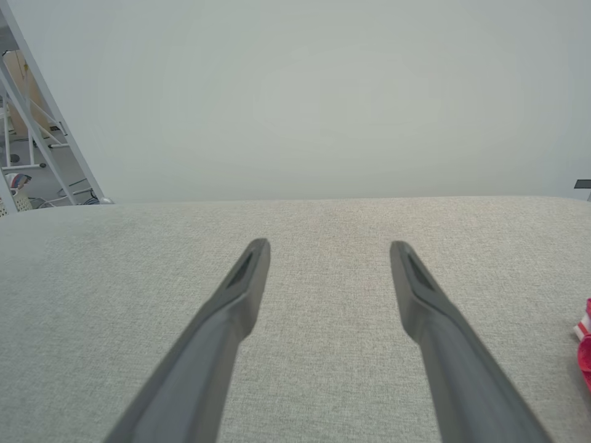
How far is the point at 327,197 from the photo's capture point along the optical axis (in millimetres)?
695

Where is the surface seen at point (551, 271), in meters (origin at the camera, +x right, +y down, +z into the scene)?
(0.248, 0.049, 0.272)

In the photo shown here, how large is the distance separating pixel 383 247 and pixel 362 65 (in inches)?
14.37

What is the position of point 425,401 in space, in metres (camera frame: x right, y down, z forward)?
(0.087, 0.121, 0.195)

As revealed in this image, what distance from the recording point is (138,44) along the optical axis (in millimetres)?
607

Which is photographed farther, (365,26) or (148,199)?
(148,199)

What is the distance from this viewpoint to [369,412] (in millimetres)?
196

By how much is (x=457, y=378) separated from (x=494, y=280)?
0.26 meters

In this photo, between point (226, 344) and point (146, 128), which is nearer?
point (226, 344)

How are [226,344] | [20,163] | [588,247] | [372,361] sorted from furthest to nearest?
[20,163] > [588,247] > [372,361] > [226,344]

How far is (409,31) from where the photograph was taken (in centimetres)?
48.0

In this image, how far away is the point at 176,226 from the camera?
17.06 inches

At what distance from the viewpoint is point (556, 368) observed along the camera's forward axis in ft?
0.65

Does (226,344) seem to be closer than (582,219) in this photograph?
Yes

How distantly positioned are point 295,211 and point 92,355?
0.895ft

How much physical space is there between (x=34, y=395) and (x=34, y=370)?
0.03 meters

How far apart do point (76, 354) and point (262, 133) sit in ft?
1.64

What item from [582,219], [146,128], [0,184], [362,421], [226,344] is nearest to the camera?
[226,344]

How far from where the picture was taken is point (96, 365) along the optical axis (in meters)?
0.26

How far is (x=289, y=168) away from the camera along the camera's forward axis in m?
0.68

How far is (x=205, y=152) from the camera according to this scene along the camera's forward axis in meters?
0.71

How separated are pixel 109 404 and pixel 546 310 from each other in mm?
353

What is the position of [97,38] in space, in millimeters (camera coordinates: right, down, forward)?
(-399, -370, 621)
